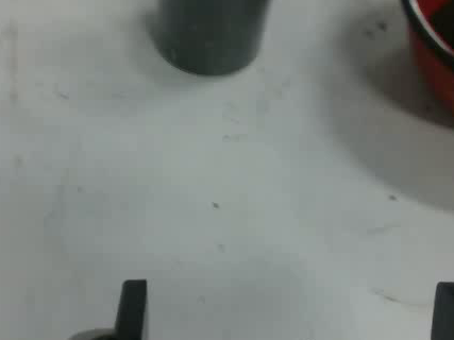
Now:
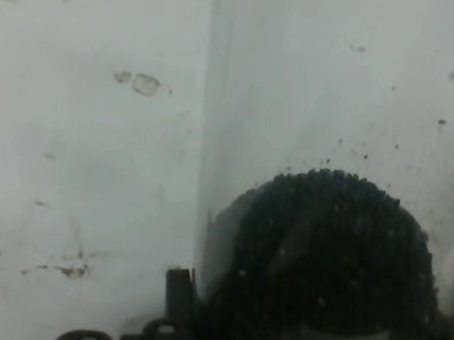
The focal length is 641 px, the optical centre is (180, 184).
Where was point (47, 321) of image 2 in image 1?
[96, 5]
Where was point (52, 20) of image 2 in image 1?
out of view
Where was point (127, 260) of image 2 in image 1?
out of view
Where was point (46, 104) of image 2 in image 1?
out of view
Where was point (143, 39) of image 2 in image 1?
out of view
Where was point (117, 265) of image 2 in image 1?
out of view
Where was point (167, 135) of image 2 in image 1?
out of view
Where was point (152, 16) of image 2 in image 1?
out of view
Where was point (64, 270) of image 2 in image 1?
out of view
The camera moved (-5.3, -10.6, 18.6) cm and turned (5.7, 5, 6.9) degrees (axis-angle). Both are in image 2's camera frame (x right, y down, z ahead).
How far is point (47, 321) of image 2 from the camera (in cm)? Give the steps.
In image 1: (96, 5)
Lens distortion: small
Corrected for the turn = (96, 5) rotated by (-5.7, -5, -6.9) degrees = (24, 84)
Parallax in y = 84 − 321 = -237 px
Pixels from centre = 84 − 184 = -100 px
Depth = (focal length × move down − pixels from centre × move ahead) / parallax = (641 × (-10.6) − (-100) × 18.6) / (-237) = (-6794.6 − (-1860)) / (-237) = -4934.6 / (-237) = 20.8 cm
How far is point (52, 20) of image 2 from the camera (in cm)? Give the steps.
In image 1: out of view, so can't triangulate
Depth by eye ≈ 30.1 cm
